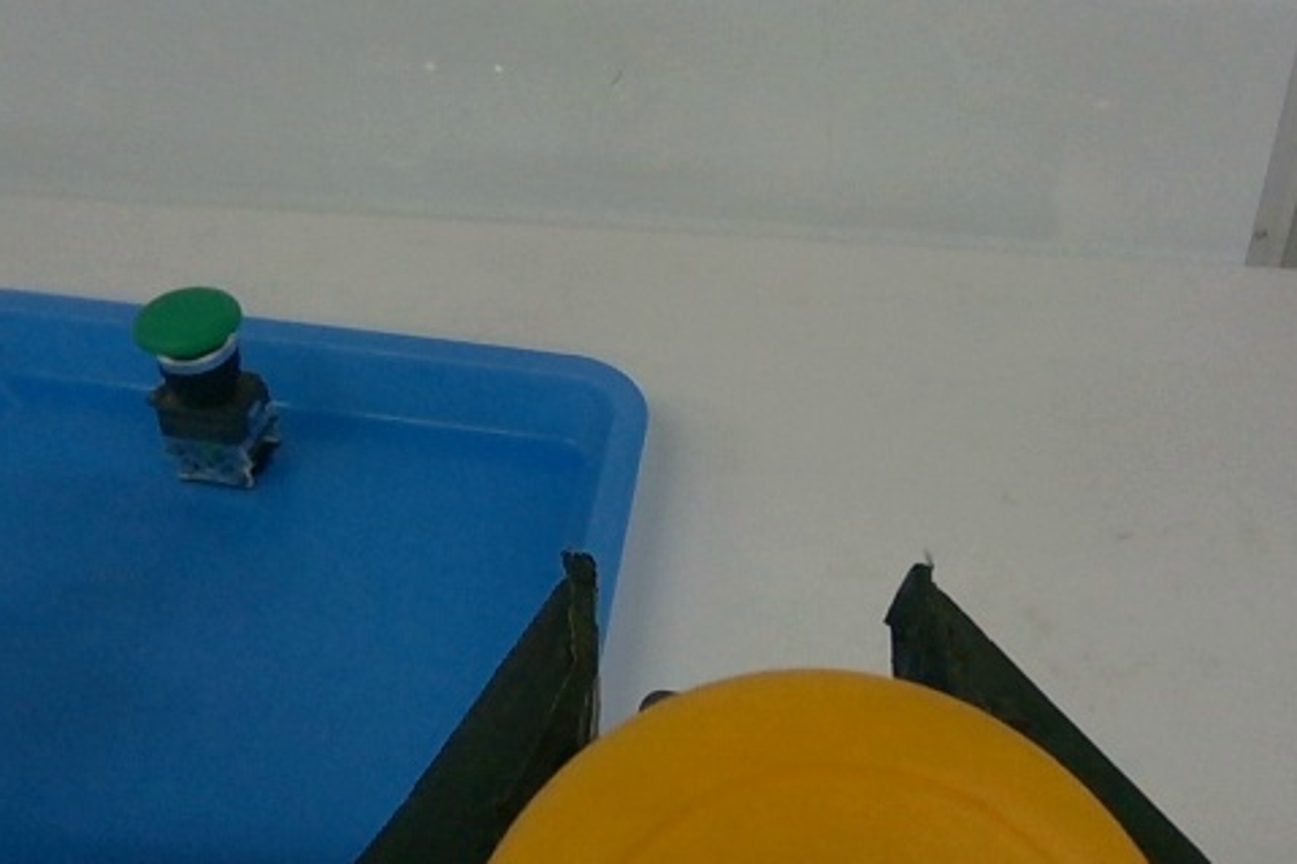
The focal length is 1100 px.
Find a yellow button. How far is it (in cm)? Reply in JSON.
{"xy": [829, 846], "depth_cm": 6.3}
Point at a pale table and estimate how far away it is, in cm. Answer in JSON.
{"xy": [1060, 480], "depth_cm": 46.2}
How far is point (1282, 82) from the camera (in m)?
0.571
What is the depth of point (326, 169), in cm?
61.4
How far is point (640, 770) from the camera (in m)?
0.068
